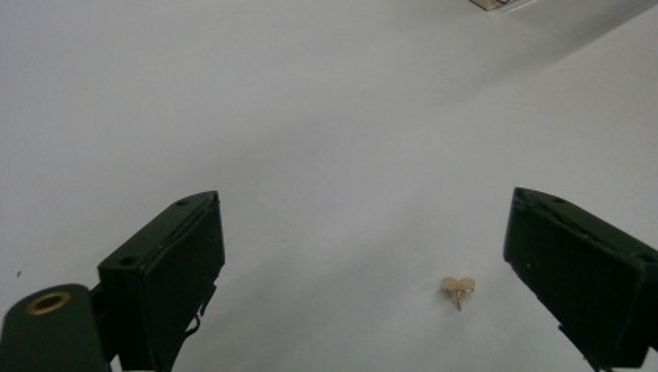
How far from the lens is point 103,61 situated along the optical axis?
19.1 cm

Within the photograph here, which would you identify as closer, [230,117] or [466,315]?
[466,315]

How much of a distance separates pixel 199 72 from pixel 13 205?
106 mm

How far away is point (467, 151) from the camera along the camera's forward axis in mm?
168

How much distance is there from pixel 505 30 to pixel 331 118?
0.153 metres

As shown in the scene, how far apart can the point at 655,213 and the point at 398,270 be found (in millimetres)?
126

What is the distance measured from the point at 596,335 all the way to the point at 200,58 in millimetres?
211

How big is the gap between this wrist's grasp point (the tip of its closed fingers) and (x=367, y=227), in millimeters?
30

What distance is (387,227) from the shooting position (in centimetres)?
14.2

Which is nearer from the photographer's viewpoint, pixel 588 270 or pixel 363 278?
pixel 588 270

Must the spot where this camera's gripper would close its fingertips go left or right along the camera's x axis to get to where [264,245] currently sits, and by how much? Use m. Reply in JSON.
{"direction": "left", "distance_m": 0.035}

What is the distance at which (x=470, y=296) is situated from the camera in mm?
127

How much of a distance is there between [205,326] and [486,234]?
0.116 metres

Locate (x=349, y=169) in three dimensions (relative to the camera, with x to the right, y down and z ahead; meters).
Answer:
(0.010, -0.008, 0.158)

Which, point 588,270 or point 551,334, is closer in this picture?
point 588,270

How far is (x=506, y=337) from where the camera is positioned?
0.119 meters

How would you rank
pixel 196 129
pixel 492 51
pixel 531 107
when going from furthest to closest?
pixel 492 51
pixel 531 107
pixel 196 129

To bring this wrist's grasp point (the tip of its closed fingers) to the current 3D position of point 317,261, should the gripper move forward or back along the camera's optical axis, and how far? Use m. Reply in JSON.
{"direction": "forward", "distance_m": 0.018}

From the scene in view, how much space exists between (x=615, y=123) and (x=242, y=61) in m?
0.214

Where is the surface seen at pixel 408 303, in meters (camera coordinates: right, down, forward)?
(0.029, 0.043, 0.124)

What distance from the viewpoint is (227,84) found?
0.186 m

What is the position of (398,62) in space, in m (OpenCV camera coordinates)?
(0.042, -0.076, 0.205)

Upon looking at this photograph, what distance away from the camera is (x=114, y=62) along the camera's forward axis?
0.626ft

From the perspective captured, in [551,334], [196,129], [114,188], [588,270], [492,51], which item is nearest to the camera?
[588,270]

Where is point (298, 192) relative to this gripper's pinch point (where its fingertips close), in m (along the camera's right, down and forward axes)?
(-0.023, -0.005, 0.036)

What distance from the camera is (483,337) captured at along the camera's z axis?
0.119 metres

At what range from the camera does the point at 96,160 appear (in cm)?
15.3
